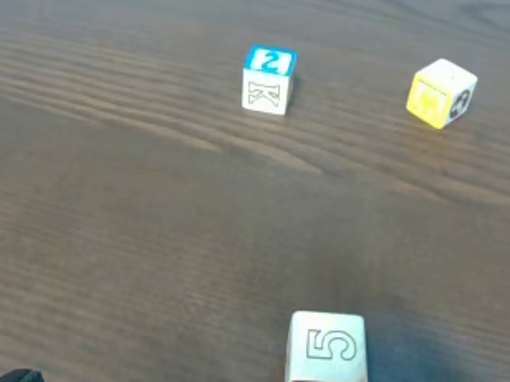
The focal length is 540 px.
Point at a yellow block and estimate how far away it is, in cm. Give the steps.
Position in the image: (429, 101)
Edges: (411, 91), (445, 114)
Size in the image = √((445 − 411)² + (114 − 91)²) = 41 px
Physical size ≈ 2.7 cm
Distance from the camera = focal length × physical size / size in the image = 540 × 2.7 / 41 = 35.6 cm
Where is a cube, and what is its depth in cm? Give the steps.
Position in the image: (327, 374)
Edges: (287, 360), (367, 365)
Size in the image = √((367 − 287)² + (365 − 360)²) = 80 px
Physical size ≈ 3.0 cm
Distance from the camera = focal length × physical size / size in the image = 540 × 3.0 / 80 = 20.2 cm
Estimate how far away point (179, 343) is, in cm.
23.7
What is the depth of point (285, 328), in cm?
24.7
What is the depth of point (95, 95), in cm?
34.7
